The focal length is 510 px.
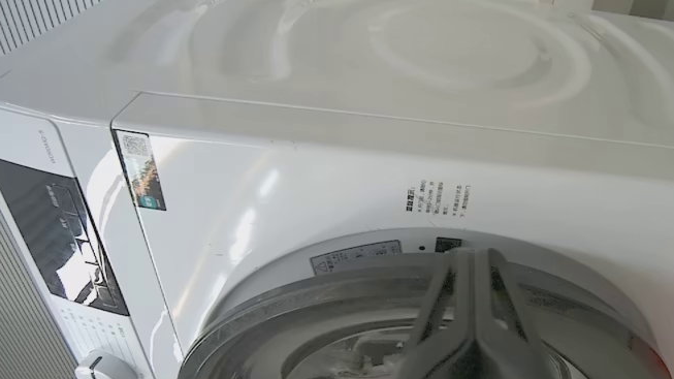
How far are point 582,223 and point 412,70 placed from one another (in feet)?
0.72

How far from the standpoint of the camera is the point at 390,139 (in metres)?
0.39

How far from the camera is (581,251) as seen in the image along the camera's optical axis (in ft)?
1.23

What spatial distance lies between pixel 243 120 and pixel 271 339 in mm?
177

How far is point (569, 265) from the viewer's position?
0.38 m

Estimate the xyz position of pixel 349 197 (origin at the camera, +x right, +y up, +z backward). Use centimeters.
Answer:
(1.0, -0.6, -39.0)

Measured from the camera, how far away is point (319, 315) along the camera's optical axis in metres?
0.41

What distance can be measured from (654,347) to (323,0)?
530 millimetres

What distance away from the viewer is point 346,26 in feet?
1.90

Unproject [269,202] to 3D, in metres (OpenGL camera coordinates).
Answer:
(-0.049, -0.011, -0.408)

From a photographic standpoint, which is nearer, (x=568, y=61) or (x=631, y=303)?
(x=631, y=303)

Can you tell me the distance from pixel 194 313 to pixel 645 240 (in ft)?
1.30

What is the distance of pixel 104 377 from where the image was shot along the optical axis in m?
0.54

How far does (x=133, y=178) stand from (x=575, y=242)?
13.39 inches

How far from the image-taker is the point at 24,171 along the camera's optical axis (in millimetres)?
443

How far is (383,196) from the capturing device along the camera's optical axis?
383 mm

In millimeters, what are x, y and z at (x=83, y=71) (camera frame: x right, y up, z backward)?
(-200, 94, -470)

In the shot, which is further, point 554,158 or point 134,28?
point 134,28

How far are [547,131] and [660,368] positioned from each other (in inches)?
8.94

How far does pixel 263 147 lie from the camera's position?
385mm

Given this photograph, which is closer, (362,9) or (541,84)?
(541,84)
